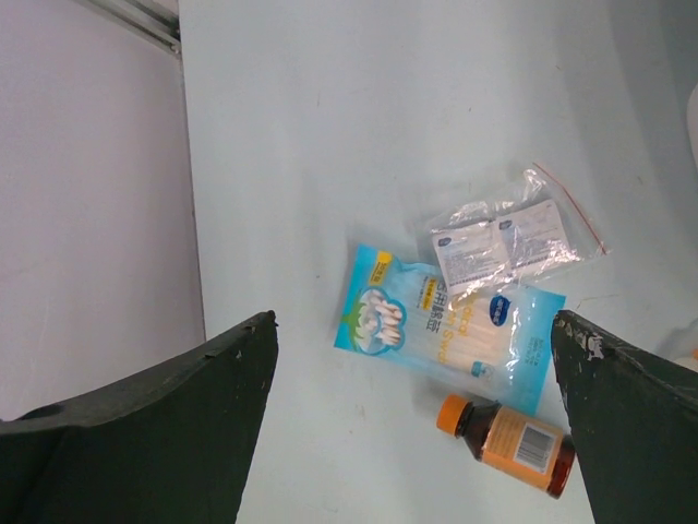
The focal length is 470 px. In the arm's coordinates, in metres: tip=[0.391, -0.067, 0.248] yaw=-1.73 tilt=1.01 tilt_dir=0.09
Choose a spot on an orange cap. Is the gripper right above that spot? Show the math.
Orange cap: pixel (454, 404)
Spot straight below the gripper: (526, 313)
Error right in the image ≈ -0.052 m
Error up in the image ≈ -0.069 m
Image right, in the arm's axes = (cos(yaw), sin(yaw)) = (cos(-1.73), sin(-1.73)) = (-0.159, -0.987)
Image up, in the arm's axes = (-sin(yaw), cos(yaw)) = (0.987, -0.159)
Move = error right * image right + error up * image up = -0.052 * (-0.159, -0.987) + (-0.069) * (0.987, -0.159) = (-0.060, 0.062) m
Target = tip + move = (0.391, -0.067) + (-0.060, 0.062) = (0.331, -0.005) m
Length of the move = sqrt((-0.060)^2 + 0.062^2) = 0.086 m
Lined up (within 0.02 m)? 0.086 >= 0.02, so no
